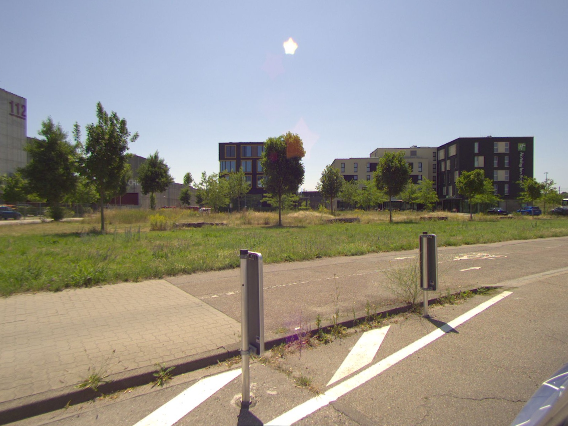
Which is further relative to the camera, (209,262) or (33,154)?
(33,154)

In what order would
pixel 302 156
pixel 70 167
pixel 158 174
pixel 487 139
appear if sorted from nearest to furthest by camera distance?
pixel 70 167
pixel 302 156
pixel 158 174
pixel 487 139

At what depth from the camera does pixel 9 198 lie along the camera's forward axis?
41092 mm

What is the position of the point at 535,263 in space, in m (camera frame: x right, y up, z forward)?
(6.48, -1.26, 9.35)

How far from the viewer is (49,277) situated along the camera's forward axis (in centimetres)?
608

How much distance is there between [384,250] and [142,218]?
23100 mm

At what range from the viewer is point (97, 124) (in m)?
18.1

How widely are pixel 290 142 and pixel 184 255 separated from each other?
18526 mm

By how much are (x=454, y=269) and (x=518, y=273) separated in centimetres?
135

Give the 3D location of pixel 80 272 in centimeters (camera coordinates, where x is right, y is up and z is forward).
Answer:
(-375, -106, 638)

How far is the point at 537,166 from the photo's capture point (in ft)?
257

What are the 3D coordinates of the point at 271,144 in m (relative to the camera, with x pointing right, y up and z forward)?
(-0.96, 4.99, 26.73)

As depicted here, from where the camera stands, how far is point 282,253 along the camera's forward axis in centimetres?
911

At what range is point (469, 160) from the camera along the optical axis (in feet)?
259

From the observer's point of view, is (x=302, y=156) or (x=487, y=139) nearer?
(x=302, y=156)

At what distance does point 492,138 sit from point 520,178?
10179mm

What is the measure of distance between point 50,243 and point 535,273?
15.2m

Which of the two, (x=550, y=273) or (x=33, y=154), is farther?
(x=33, y=154)

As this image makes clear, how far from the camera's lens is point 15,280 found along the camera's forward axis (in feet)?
18.8

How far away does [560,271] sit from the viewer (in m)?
8.45

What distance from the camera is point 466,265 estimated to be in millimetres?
8666

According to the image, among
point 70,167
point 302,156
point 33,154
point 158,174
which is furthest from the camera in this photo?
point 158,174

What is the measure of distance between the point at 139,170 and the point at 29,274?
47595 mm
